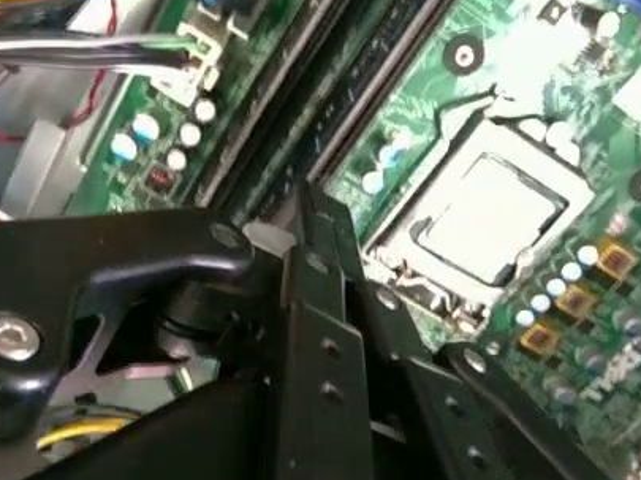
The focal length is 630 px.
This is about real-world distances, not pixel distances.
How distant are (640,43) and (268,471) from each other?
0.175 m

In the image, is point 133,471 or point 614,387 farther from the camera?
point 614,387

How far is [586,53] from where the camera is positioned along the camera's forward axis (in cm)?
18.9

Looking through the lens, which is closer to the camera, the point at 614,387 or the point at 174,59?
the point at 174,59

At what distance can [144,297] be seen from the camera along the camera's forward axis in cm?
10.6

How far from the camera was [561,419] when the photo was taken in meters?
0.252

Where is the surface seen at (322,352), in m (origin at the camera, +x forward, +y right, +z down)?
(0.093, 0.000, 0.017)

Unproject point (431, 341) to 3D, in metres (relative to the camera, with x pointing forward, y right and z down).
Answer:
(0.234, 0.040, 0.037)

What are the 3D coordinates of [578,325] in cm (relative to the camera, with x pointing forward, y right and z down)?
(23.2, 9.2, 3.1)

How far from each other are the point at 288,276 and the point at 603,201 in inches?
5.45

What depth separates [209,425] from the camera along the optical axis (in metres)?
0.078

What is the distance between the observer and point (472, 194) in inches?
7.98

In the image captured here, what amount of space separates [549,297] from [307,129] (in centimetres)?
10.3

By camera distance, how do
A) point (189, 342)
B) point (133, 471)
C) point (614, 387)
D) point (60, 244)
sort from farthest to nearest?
point (614, 387)
point (189, 342)
point (60, 244)
point (133, 471)

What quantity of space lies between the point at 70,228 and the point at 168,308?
2.4 cm

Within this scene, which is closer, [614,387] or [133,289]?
[133,289]

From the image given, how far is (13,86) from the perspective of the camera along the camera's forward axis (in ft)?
0.660

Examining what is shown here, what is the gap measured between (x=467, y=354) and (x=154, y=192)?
0.370 ft

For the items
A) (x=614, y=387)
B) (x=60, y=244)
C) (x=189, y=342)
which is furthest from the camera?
(x=614, y=387)

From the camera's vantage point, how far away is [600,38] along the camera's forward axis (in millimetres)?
188

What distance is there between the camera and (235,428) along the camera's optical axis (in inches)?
3.13

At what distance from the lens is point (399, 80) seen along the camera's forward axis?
0.189 meters

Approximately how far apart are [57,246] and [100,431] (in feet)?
0.424
